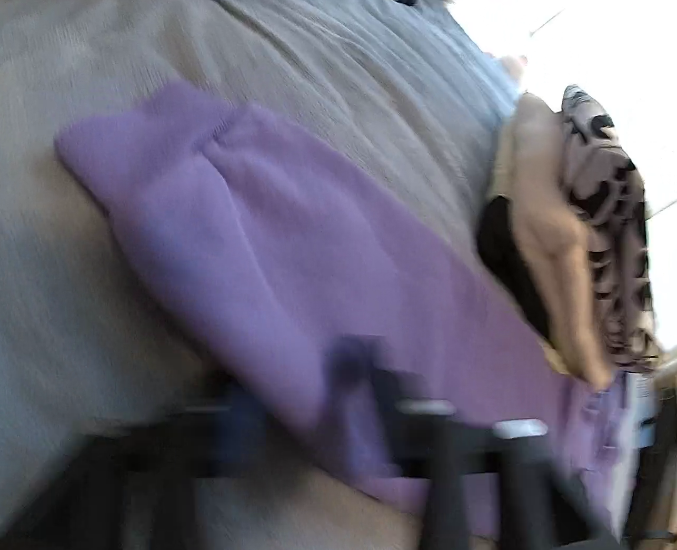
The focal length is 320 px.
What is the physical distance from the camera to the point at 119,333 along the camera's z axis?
0.313ft

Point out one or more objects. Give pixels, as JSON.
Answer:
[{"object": "window", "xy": [598, 12]}]

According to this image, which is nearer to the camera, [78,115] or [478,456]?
[478,456]

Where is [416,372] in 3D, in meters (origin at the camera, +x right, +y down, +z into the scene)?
(0.044, 0.054, 0.173)

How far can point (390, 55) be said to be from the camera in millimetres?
323

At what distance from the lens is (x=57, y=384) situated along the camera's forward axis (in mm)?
74

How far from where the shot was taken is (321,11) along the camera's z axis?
0.941ft

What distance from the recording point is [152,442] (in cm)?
6.0

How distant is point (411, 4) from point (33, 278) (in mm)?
829

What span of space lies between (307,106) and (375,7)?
0.37 metres

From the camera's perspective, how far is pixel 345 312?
0.495 ft

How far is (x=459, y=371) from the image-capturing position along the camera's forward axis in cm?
19.6

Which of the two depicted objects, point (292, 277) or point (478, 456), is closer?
point (478, 456)

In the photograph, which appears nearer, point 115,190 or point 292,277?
point 115,190

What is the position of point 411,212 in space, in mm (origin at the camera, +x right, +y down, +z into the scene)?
(50, -42, 216)

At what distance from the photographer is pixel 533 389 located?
235 millimetres

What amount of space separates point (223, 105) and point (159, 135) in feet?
0.15

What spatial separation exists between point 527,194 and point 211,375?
280 millimetres
